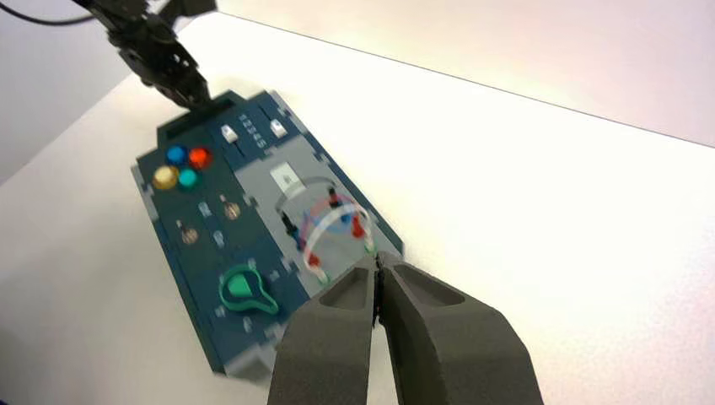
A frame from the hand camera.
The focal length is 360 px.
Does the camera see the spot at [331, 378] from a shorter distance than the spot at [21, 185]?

Yep.

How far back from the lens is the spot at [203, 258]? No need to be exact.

38 cm.

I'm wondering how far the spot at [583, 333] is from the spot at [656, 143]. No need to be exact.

30 cm.

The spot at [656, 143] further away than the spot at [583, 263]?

Yep.

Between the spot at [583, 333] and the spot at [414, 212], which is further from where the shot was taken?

The spot at [414, 212].

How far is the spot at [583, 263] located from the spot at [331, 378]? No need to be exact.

45 cm.

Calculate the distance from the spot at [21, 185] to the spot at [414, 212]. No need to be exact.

65 cm.

